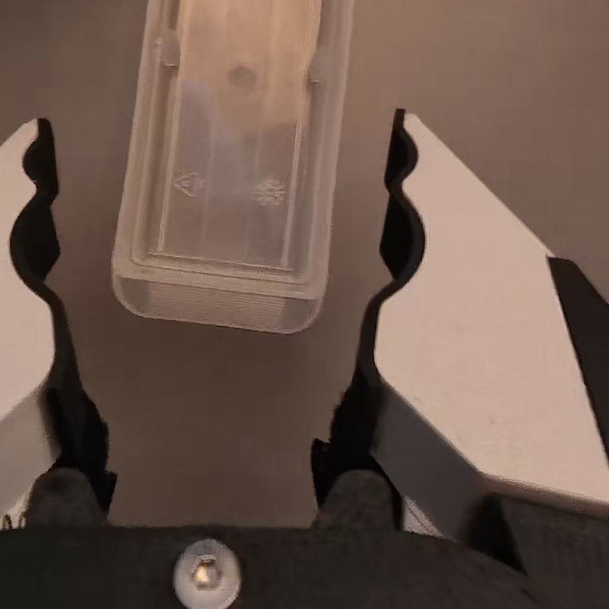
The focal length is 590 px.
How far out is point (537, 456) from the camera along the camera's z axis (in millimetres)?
72

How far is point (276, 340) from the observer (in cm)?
19.6

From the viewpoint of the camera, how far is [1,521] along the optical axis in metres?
0.073

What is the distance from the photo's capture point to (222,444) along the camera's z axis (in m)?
0.199

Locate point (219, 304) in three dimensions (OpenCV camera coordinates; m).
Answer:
(-0.026, -0.002, 0.170)

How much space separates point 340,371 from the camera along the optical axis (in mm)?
200

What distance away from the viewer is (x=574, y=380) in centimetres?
8.0

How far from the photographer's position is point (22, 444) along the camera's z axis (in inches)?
2.77

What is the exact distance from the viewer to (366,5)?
184 mm

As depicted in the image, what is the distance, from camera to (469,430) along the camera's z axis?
0.074m
